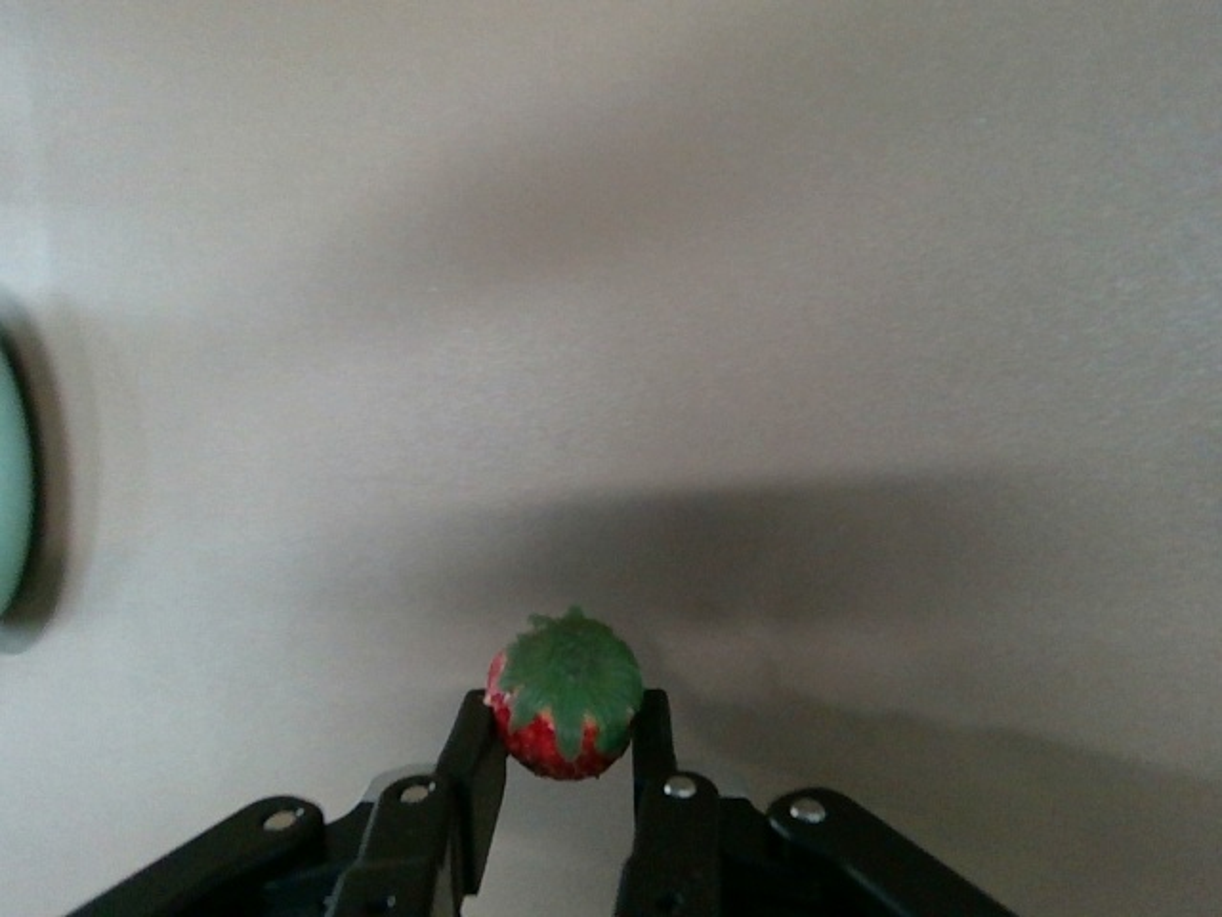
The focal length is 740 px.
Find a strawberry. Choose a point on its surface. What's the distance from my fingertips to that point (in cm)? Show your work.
Where the fingertips would meet: pixel (567, 730), depth: about 16.4 cm
Strawberry: pixel (560, 692), depth: about 14.3 cm
Forward = object depth - fingertip depth = 14.3 - 16.4 = -2.1 cm
Right of the fingertips: about 0.0 cm
Down from the fingertips: about -1.5 cm
Distance = sqrt(forward^2 + right^2 + down^2) = sqrt((-2.1)^2 + 0.0^2 + (-1.5)^2) = 2.6 cm
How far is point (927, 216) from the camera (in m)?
0.144
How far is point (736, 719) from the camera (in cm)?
17.0
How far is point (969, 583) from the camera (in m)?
0.143
